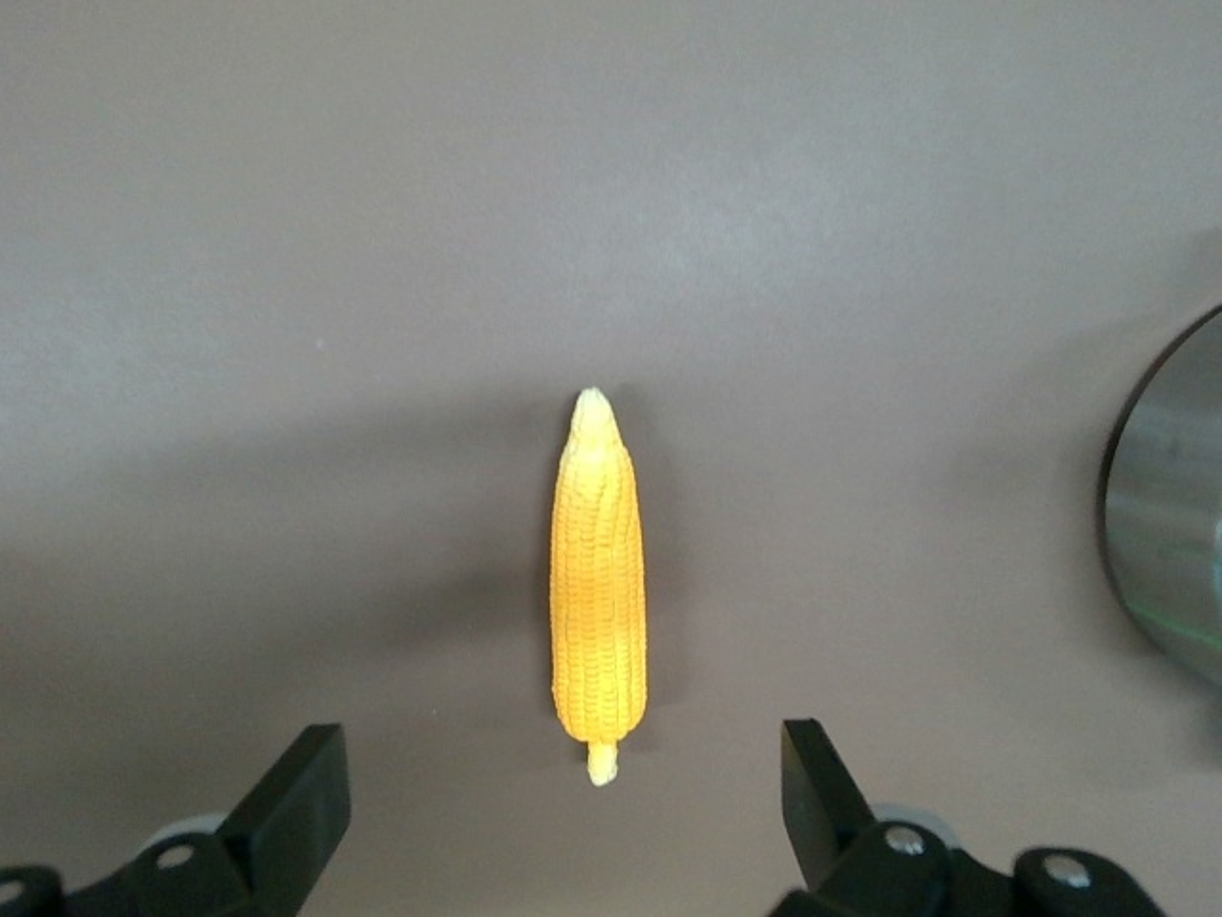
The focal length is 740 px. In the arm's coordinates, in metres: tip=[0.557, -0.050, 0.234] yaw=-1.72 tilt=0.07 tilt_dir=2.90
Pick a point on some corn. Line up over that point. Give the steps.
Corn: pixel (596, 516)
Going straight down, the gripper lands at: (591, 508)
Error right in the picture ~ 0.003 m
Error up in the picture ~ -0.004 m
Picture right, in the arm's axes = (cos(yaw), sin(yaw)) = (cos(-1.72), sin(-1.72)) = (-0.149, -0.989)
Picture up, in the arm's axes = (-sin(yaw), cos(yaw)) = (0.989, -0.149)
Move = error right * picture right + error up * picture up = 0.003 * (-0.149, -0.989) + (-0.004) * (0.989, -0.149) = (-0.004, -0.002) m
New position = tip + move = (0.557, -0.050) + (-0.004, -0.002) = (0.553, -0.052) m
Length of the move = sqrt((-0.004)**2 + (-0.002)**2) = 0.004 m
Lined up to begin with (within 0.02 m)? 0.004 < 0.02, so yes
